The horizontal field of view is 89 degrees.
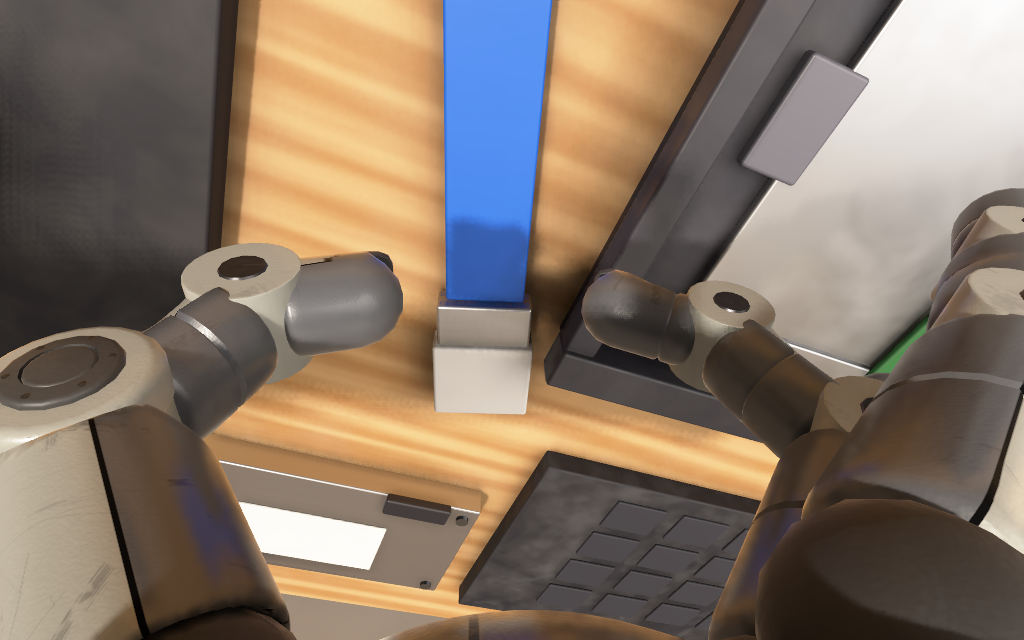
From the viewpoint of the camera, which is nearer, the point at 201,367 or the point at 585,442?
the point at 201,367

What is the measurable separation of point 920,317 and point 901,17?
0.16m

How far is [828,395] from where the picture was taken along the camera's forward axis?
0.10m

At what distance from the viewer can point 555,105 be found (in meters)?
0.25

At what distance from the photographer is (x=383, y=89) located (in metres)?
0.25

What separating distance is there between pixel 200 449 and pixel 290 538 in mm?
391

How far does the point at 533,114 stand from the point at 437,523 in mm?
308

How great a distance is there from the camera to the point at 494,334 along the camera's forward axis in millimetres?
310

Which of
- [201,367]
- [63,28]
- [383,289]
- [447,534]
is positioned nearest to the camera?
[201,367]

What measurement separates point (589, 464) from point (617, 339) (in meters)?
0.29

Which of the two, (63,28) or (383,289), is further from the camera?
(63,28)

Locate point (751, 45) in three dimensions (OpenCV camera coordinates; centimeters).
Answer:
(9.0, -10.4, 19.8)

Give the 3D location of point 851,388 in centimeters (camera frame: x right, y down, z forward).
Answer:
(6.8, 1.4, 10.6)

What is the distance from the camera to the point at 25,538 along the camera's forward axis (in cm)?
6.7

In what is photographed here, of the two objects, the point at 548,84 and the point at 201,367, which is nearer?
the point at 201,367

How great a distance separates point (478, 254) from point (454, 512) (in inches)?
8.93

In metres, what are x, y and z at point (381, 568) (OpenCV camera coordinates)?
(-0.114, 0.216, 0.458)

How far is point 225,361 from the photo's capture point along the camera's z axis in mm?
107

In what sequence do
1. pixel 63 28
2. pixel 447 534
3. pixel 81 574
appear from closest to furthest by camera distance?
pixel 81 574, pixel 63 28, pixel 447 534

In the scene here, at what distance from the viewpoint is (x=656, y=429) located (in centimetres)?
39.3

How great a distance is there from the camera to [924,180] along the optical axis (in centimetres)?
24.4

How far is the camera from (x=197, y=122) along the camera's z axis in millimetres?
234

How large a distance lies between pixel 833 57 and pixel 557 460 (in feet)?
0.97
